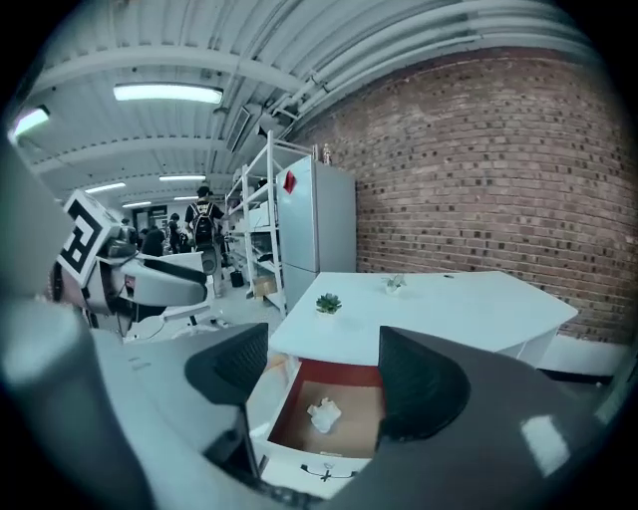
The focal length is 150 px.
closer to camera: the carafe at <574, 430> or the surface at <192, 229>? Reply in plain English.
I can't answer that: there isn't a carafe in the photo.
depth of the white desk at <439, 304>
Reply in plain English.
Along the camera's viewing axis, the white desk at <439, 304> is 0.44 m out.
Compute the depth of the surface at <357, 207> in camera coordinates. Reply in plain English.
The surface at <357, 207> sits 1.41 m from the camera.
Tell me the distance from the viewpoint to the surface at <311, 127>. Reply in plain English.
The camera depth at the surface at <311, 127> is 1.68 m.
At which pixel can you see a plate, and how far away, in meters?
I can't spot any plate.
